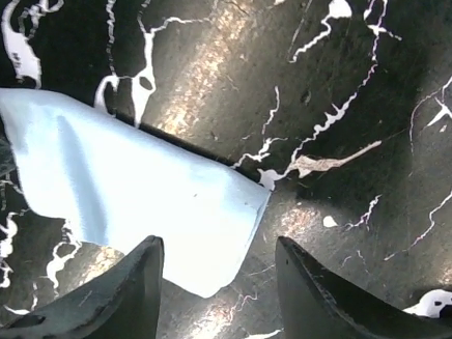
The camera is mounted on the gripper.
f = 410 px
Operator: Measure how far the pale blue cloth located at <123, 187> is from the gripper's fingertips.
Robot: 0.066 m
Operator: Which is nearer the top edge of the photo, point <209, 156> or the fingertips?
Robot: point <209, 156>
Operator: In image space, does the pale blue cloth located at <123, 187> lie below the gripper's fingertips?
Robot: no
